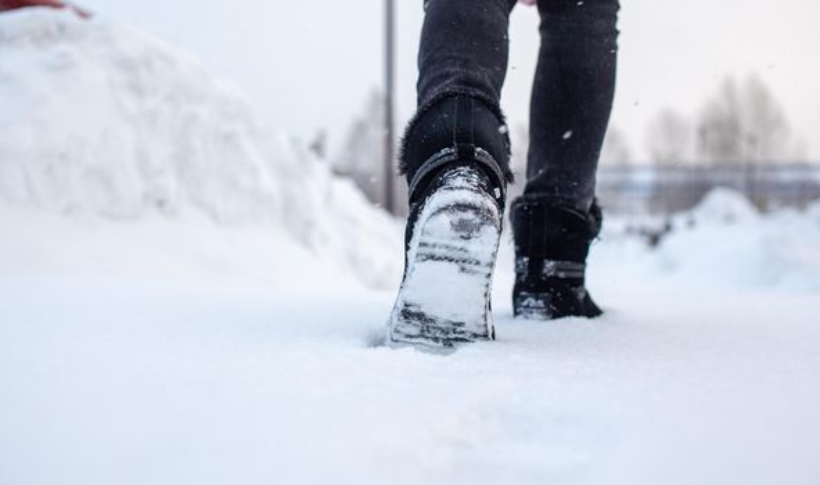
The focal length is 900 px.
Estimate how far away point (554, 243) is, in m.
1.227
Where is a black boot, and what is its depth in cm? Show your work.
Location: (449, 234)
Edges: (438, 348), (463, 99)
Size in the image = sqrt((463 - 438)**2 + (348 - 99)**2) = 250 px
Real size ~ 27.1 cm
Depth = focal length * real size / size in the image = 900 * 27.1 / 250 = 97.6 cm
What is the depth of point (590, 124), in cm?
126.0
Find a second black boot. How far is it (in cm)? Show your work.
Location: (551, 259)
Edges: (547, 201), (554, 318)
Size in the image = sqrt((554 - 547)**2 + (318 - 201)**2) = 117 px
Real size ~ 15.9 cm
Depth = focal length * real size / size in the image = 900 * 15.9 / 117 = 122.3 cm
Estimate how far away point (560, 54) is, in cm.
126.8
